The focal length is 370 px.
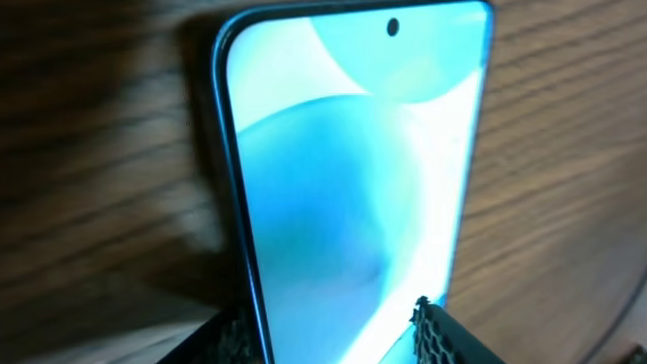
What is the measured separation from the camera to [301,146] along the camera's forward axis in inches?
3.06

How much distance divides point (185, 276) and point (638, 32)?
0.19m

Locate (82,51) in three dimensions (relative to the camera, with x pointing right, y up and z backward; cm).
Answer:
(-4.0, 2.1, -6.2)

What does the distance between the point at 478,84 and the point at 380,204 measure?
42 millimetres

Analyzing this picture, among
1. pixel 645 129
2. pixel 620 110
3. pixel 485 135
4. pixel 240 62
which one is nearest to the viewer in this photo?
pixel 240 62

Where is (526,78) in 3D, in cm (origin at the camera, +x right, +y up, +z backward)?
(6.8, 3.5, -12.1)

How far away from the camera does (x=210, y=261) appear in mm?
90

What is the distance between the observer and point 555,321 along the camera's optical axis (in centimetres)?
24.3

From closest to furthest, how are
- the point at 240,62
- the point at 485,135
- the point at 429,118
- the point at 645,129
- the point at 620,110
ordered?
the point at 240,62 < the point at 429,118 < the point at 485,135 < the point at 620,110 < the point at 645,129

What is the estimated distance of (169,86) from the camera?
7.1 centimetres

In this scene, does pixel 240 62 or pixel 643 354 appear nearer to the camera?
pixel 240 62

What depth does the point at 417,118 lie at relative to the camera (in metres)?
0.09

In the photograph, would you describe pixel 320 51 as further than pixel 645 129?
No

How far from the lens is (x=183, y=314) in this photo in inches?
3.63

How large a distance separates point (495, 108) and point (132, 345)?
124 millimetres

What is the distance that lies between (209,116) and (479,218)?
0.11 meters

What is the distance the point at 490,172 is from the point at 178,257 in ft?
0.35

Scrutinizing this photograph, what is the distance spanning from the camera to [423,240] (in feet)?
0.36

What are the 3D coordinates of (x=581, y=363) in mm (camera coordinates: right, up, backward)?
(248, -174, -336)

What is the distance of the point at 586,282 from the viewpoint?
0.24m

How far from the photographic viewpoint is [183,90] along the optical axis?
2.82 inches

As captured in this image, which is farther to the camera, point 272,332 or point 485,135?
point 485,135

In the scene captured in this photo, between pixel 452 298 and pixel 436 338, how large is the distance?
84 millimetres
